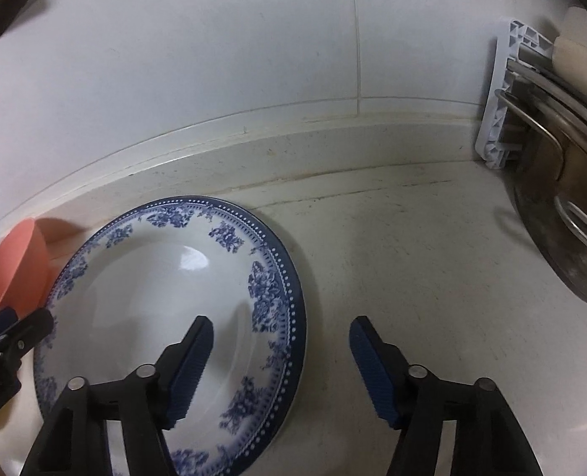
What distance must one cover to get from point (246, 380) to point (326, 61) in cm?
20.8

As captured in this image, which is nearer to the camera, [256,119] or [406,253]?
[406,253]

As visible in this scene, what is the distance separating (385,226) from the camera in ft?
0.561

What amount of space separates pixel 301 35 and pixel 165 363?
0.202 metres

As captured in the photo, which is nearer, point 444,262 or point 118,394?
point 118,394

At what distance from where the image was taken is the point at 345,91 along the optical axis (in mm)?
175

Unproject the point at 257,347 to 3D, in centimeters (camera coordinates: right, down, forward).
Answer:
(-1.7, 5.3, 11.7)

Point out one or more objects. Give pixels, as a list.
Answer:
- pink bowl [13, 272]

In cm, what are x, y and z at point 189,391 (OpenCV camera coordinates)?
(-3.7, 5.5, 7.6)

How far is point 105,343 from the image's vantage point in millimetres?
126

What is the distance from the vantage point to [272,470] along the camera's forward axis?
8.1 cm

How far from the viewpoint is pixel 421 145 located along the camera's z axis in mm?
203

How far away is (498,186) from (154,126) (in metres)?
0.315

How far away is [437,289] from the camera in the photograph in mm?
135

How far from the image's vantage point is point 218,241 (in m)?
0.164

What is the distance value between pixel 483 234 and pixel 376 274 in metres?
0.100

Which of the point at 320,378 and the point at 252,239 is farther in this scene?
the point at 252,239

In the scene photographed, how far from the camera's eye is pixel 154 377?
0.066 metres
